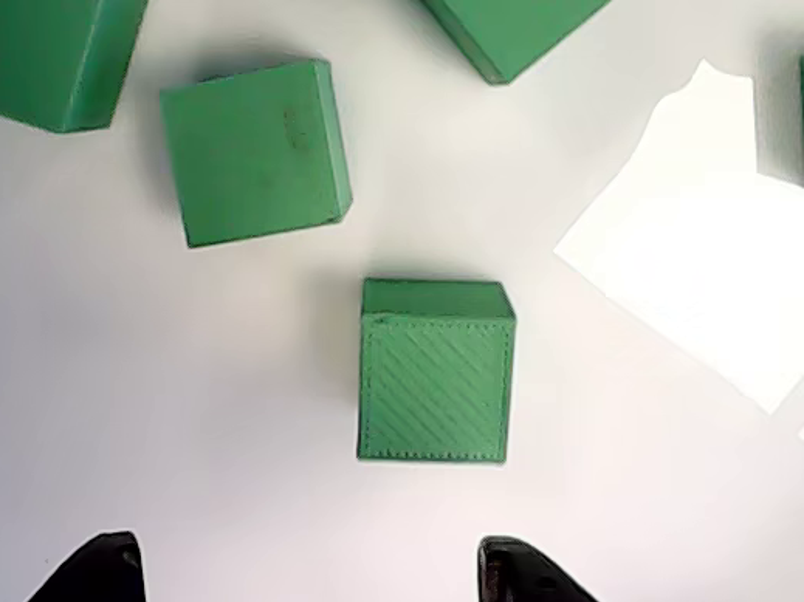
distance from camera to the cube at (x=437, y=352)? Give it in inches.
4.8 inches
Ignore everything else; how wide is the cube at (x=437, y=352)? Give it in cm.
2.2 centimeters
